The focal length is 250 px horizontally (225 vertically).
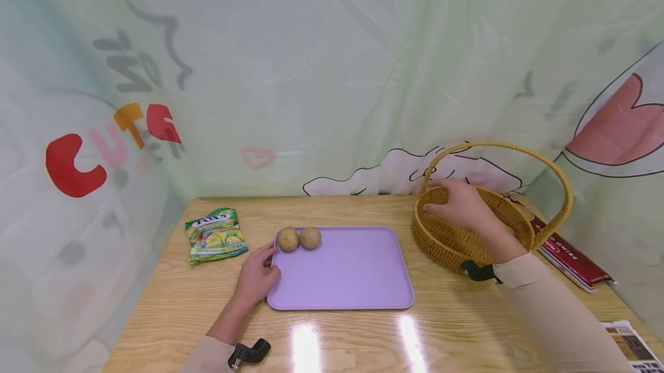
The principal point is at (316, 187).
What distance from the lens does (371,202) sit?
2.364 ft

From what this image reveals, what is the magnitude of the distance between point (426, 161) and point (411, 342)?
431 millimetres

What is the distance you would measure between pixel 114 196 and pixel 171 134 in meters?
0.191

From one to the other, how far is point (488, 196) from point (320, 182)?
0.440m

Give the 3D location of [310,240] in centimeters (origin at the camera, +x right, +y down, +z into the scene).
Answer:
(-1.5, 13.9, 58.7)

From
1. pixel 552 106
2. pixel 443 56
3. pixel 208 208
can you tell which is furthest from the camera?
pixel 208 208

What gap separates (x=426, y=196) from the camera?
2.170ft

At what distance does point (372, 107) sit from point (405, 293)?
42.2 cm

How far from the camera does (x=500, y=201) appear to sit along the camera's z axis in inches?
24.72

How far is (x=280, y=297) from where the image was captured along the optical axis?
0.512 meters

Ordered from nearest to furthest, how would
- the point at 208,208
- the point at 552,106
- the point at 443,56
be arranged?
the point at 443,56, the point at 552,106, the point at 208,208

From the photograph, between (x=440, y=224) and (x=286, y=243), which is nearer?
(x=286, y=243)

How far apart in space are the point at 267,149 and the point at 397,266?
0.414 m

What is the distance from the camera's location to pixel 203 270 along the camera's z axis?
573 millimetres

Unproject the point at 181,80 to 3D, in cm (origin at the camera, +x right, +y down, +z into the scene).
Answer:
(-23.7, -20.7, 43.5)

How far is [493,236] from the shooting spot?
0.387 m

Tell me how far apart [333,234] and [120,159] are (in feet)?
1.571

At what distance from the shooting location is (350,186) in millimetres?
727

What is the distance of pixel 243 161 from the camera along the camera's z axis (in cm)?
59.7

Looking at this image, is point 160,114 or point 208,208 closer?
point 160,114

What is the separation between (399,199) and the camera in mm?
731

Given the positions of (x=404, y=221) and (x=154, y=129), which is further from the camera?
(x=404, y=221)

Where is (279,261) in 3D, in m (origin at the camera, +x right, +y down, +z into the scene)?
(-0.085, 0.189, 0.571)
